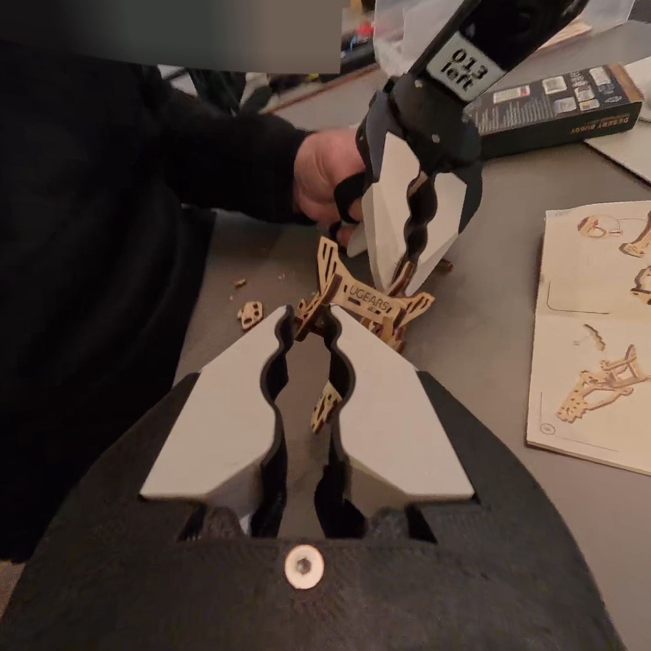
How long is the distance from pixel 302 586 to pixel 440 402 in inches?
2.14

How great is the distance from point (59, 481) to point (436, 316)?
318 mm

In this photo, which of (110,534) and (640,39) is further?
(640,39)

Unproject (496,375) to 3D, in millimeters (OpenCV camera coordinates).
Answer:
(100, 30, 197)

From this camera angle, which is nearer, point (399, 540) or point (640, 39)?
point (399, 540)

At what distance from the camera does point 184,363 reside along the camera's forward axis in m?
0.278

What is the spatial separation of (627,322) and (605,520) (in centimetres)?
11.1

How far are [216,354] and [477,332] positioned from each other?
0.201 meters

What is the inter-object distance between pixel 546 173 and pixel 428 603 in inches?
14.12

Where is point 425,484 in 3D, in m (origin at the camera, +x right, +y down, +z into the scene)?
(0.020, 0.032, 0.065)

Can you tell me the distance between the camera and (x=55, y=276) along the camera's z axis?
0.207 m

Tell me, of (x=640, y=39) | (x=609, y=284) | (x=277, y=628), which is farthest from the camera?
(x=640, y=39)

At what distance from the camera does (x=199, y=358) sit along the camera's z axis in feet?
0.907

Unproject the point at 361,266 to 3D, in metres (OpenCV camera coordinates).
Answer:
(0.032, -0.052, 0.299)

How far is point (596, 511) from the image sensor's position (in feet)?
0.477

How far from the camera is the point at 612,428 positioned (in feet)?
0.536

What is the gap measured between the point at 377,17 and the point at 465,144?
51.7 centimetres

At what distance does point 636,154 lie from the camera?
28.2cm

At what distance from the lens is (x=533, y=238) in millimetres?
260

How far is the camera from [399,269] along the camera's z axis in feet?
0.586

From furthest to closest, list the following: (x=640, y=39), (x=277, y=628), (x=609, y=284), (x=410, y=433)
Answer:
1. (x=640, y=39)
2. (x=609, y=284)
3. (x=410, y=433)
4. (x=277, y=628)

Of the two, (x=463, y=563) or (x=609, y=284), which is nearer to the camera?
(x=463, y=563)

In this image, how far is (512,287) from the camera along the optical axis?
236mm
